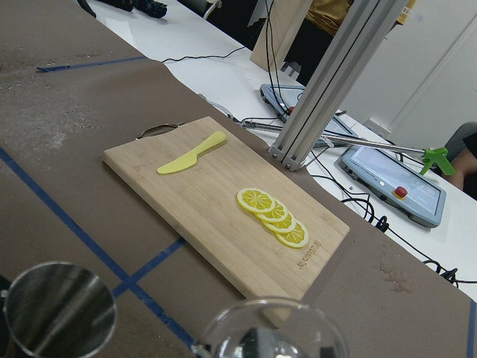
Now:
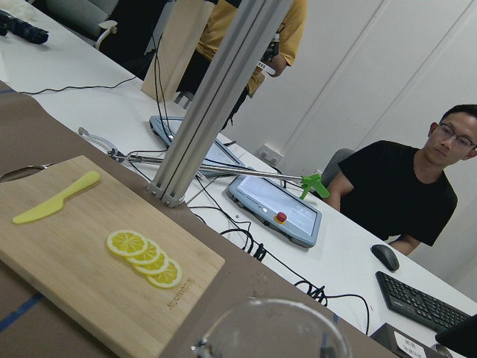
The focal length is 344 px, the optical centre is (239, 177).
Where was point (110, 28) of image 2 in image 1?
[216, 3]
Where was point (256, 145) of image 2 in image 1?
[362, 118]
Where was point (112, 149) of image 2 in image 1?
[228, 115]
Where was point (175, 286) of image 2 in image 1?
[303, 246]
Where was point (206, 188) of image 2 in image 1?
[317, 157]
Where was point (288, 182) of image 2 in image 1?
[404, 156]
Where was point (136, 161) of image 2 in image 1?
[250, 127]
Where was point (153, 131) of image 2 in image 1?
[264, 99]
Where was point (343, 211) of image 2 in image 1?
[468, 192]
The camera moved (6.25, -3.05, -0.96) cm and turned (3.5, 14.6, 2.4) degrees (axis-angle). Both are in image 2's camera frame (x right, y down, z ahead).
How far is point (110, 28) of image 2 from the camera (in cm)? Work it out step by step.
Same point in image 1: (216, 3)
Lens distortion: small
Corrected for the turn = (216, 3) rotated by (-3.5, -14.6, -2.4) degrees = (119, 23)
Disparity in x = 119 − 110 = 9 px, too small to triangulate
Estimated depth ≈ 224.1 cm
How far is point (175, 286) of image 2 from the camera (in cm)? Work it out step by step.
Same point in image 1: (303, 246)
Lens distortion: small
Corrected for the turn = (303, 246) rotated by (-3.5, -14.6, -2.4) degrees = (218, 266)
Disparity in x = 218 − 175 = 43 px
Pixels from centre = 218 − 239 = -21 px
Depth = (focal length × move right − pixels from centre × move ahead) / disparity = (344 × 6.25 − (-21) × (-0.96)) / 43 = (2150 − 20.16) / 43 = 2129.84 / 43 = 49.5 cm
